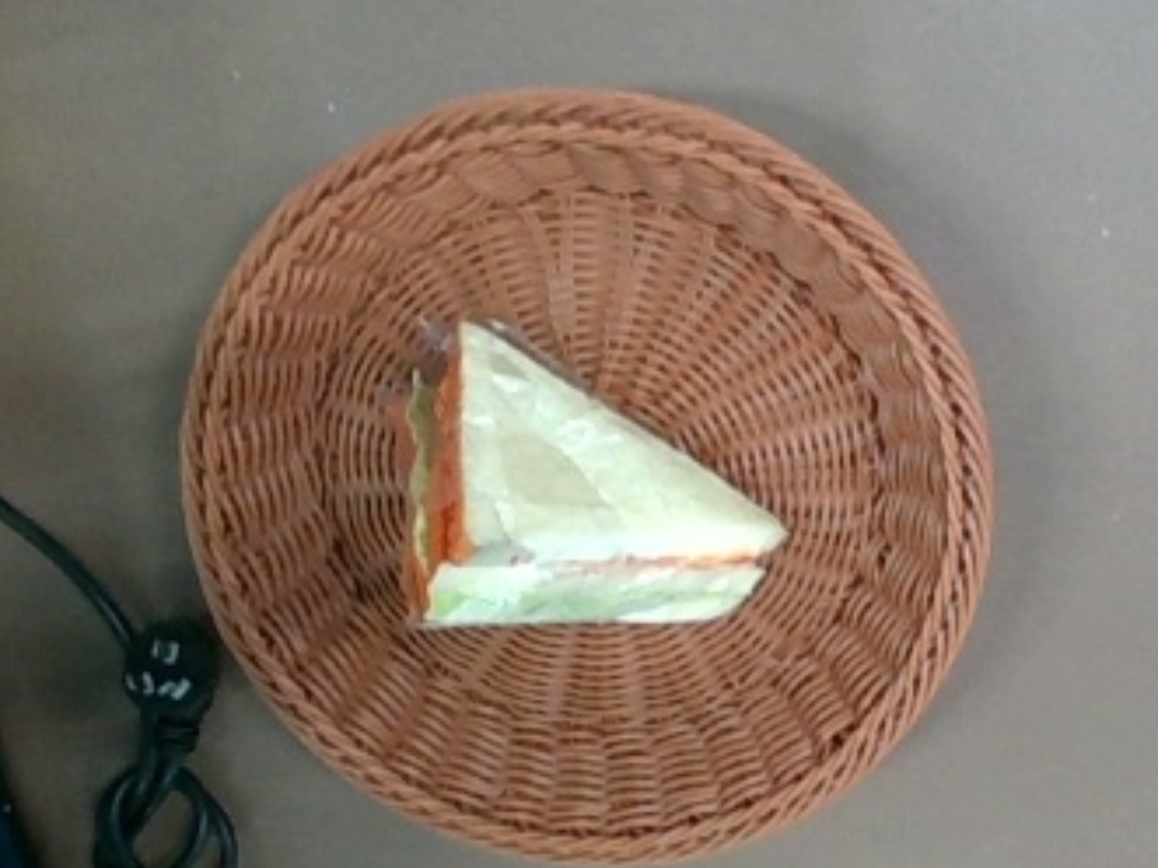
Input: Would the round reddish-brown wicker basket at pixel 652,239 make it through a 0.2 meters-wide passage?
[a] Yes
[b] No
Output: b
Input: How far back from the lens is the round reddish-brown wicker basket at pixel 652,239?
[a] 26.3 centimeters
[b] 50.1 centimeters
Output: b
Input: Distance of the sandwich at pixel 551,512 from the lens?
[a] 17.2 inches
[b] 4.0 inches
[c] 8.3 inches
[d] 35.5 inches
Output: a
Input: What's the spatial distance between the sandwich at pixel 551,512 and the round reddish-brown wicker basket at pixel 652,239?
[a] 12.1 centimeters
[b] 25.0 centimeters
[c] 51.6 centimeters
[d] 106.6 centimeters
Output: a
